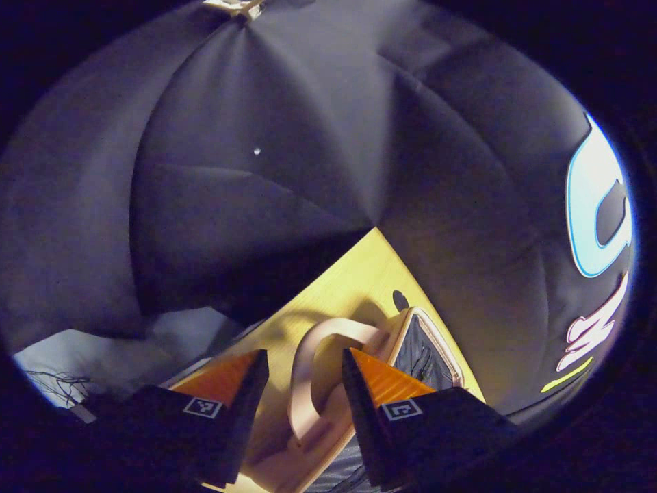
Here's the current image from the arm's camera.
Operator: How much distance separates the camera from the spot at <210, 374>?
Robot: 8.5 cm, roughly.
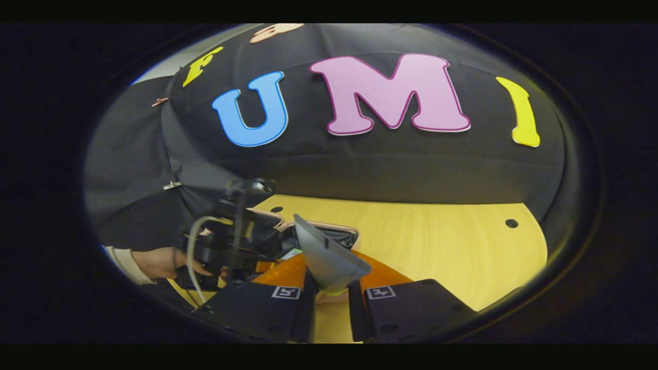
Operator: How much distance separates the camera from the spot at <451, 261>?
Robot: 27.6 cm, roughly.
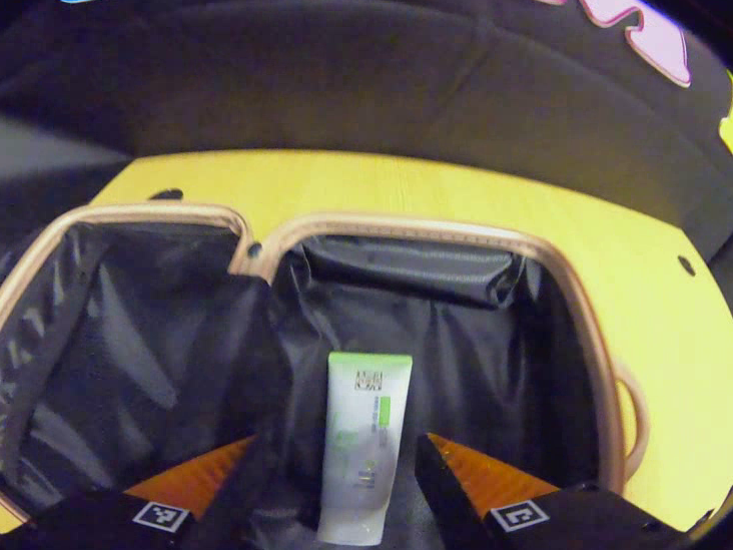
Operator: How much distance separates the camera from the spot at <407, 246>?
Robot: 25.1 cm, roughly.
